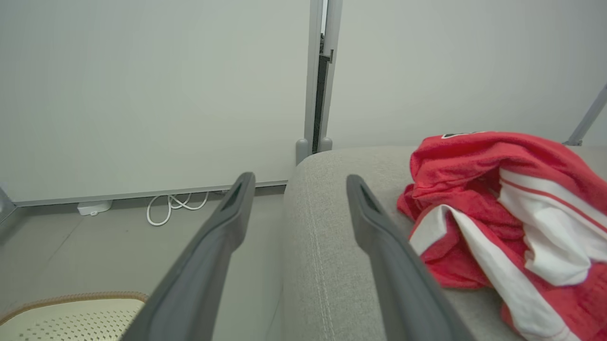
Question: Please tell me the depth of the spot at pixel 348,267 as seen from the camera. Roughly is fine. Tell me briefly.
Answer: It's 26 cm away.

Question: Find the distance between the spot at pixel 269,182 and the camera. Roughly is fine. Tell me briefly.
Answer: About 82 cm.

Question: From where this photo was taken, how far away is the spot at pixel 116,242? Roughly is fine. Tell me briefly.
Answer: The depth is 68 cm.

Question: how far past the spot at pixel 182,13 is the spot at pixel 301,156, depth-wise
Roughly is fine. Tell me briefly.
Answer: About 27 cm.

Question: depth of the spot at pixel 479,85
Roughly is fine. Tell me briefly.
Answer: About 72 cm from the camera.

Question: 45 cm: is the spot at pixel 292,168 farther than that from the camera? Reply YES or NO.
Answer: YES

